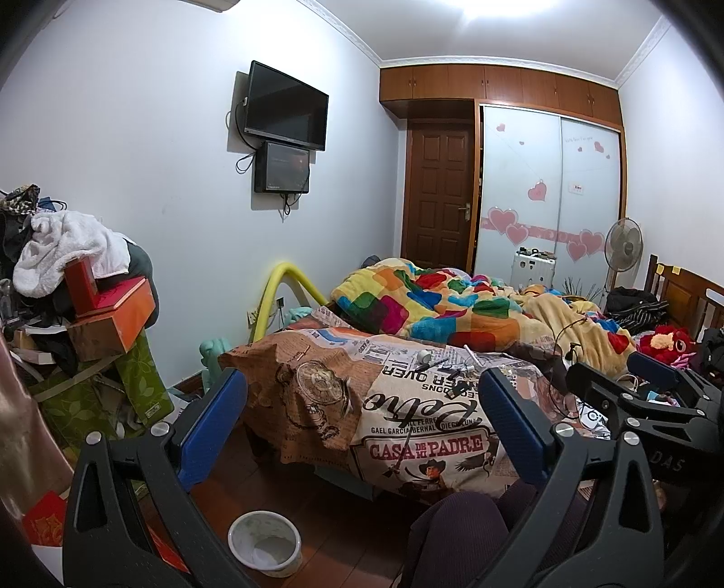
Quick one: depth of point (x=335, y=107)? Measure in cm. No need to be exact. 181 centimetres
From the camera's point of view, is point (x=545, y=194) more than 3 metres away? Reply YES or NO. NO
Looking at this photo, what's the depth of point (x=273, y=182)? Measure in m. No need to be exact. 1.37 metres
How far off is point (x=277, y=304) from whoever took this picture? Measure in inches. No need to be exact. 68 inches
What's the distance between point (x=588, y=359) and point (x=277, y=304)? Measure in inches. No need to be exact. 66 inches
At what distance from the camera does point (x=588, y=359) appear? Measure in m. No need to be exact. 0.73 metres
